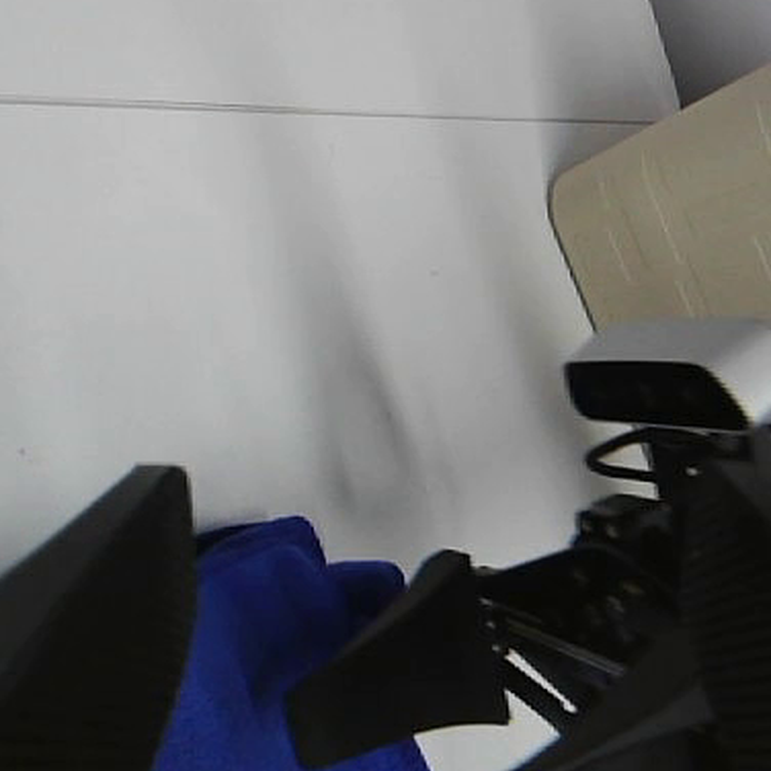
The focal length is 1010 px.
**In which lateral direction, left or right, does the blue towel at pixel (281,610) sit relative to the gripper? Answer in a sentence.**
Relative to the end effector, the blue towel at pixel (281,610) falls on the left.

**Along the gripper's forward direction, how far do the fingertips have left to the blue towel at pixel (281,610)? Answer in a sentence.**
Along the tool axis, the blue towel at pixel (281,610) sits beyond the tool tip by 7.0 inches.

